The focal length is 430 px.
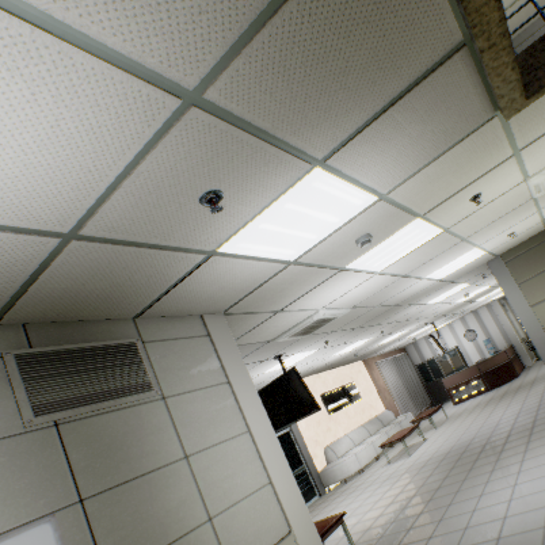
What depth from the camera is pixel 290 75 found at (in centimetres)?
197

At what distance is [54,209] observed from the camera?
216 centimetres

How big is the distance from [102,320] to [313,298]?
2.66m

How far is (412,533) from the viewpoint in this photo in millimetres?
5363

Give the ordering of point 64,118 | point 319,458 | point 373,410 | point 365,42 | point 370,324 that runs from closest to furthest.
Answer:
point 64,118
point 365,42
point 370,324
point 319,458
point 373,410

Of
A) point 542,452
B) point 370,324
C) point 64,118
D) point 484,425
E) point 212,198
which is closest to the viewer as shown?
point 64,118

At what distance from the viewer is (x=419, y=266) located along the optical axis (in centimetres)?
627

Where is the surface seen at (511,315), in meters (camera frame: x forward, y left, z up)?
(20.52, -12.12, -2.16)

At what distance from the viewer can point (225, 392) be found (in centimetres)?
393

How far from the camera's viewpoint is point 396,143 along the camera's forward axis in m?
2.82

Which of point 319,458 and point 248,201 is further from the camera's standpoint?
point 319,458

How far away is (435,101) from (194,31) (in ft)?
5.07

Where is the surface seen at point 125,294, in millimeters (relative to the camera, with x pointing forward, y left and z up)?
(3216, 1016, -178)

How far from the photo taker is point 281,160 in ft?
8.20

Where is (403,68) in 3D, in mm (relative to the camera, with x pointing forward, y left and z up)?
(2205, -658, 995)

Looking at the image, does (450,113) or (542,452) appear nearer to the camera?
(450,113)

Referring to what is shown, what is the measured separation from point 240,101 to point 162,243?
1110 mm

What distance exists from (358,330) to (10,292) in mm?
7607

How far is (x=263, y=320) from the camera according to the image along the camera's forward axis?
5354 millimetres

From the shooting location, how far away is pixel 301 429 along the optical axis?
12.2 m

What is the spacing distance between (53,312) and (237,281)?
1.41 m

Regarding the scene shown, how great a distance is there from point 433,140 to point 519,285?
635 cm
